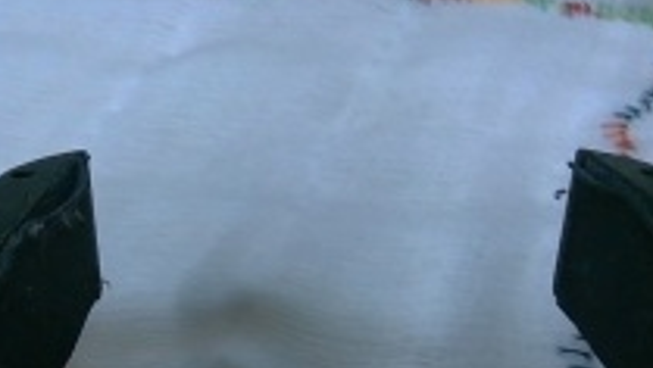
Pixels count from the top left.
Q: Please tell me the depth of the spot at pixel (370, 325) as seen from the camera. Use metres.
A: 0.129m
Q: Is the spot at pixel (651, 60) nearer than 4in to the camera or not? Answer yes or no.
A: no
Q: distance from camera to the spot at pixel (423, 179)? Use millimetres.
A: 146mm
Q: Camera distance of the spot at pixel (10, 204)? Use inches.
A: 3.2in
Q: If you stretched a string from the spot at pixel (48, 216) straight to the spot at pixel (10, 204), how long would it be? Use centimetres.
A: 0.5cm
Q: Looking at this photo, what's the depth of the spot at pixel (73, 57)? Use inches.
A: 6.4in
